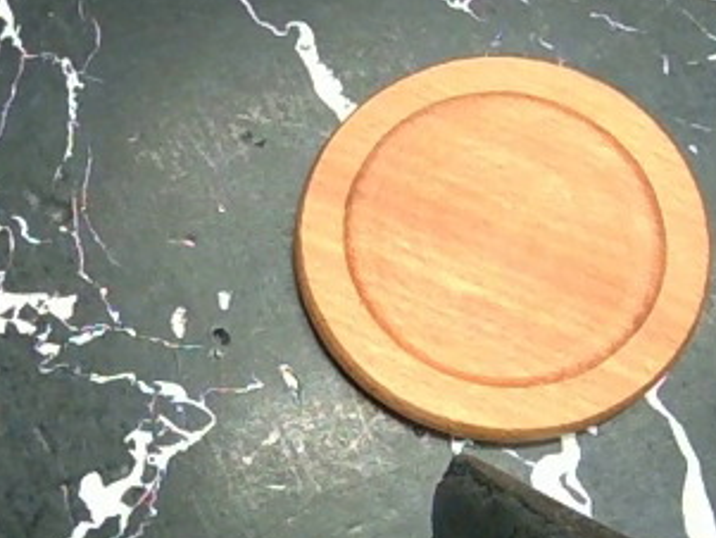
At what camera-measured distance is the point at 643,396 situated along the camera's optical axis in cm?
23.9

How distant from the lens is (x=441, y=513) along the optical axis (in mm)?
151

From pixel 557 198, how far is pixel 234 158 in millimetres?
74

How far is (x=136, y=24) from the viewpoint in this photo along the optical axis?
0.849 ft

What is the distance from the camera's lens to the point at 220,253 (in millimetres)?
241

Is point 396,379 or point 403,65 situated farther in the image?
point 403,65

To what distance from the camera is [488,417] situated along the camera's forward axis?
22.8 centimetres

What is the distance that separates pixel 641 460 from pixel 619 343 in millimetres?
25

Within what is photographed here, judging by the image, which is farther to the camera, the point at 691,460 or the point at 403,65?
the point at 403,65

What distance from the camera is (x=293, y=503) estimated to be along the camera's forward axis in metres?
0.22

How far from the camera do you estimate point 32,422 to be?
0.22m

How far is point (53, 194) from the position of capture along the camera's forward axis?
9.53 inches

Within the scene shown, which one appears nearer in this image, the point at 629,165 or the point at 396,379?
the point at 396,379

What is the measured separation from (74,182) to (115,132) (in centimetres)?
1.6

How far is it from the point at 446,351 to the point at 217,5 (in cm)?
10.4

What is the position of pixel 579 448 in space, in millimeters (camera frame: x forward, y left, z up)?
(234, -46, -39)

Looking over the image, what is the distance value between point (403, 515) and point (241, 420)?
0.04m

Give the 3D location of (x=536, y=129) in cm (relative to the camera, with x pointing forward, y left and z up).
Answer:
(25.0, -3.9, 3.1)

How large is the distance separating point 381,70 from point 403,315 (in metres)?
0.06

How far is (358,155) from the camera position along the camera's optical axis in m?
0.24

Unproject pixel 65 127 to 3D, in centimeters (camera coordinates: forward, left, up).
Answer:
(24.8, 7.2, 3.5)
